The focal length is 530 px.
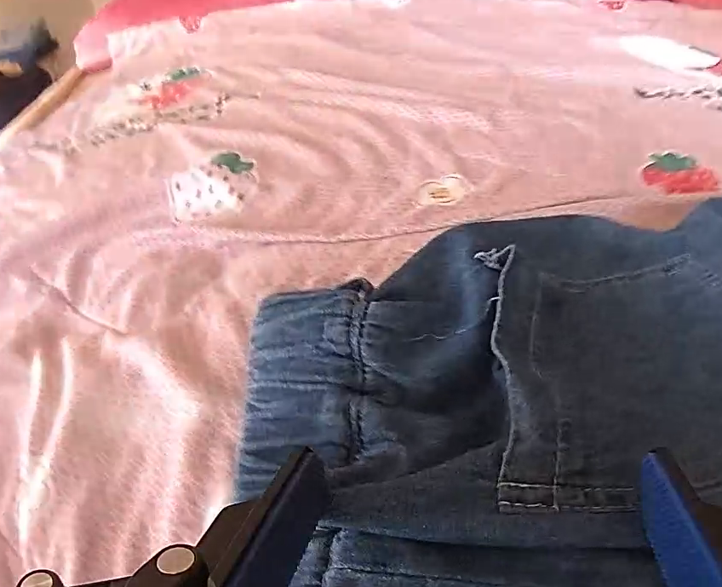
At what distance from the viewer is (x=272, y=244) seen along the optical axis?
0.279 m

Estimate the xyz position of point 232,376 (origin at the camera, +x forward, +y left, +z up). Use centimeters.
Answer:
(20.6, 5.2, -3.2)

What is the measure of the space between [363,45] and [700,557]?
1.805ft

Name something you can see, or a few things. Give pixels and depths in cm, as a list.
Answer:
- blue denim pants (649,382): 14.0 cm
- pink strawberry-print quilt (138,296): 26.0 cm

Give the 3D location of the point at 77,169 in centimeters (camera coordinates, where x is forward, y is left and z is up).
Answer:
(40.5, 25.4, 10.9)

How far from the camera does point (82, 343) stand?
0.236 m

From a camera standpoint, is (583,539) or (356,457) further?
(356,457)

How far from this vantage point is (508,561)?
109 millimetres

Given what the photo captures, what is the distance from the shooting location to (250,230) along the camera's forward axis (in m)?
0.293

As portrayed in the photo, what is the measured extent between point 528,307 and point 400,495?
70 millimetres

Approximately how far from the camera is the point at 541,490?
115mm

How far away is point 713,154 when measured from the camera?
0.297 metres

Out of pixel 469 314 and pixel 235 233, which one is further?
pixel 235 233

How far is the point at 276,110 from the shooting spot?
0.415 metres

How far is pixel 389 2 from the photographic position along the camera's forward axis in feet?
2.085

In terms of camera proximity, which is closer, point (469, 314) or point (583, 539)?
point (583, 539)

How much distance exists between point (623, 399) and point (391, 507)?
7.4cm

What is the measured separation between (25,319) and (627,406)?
30.7 centimetres
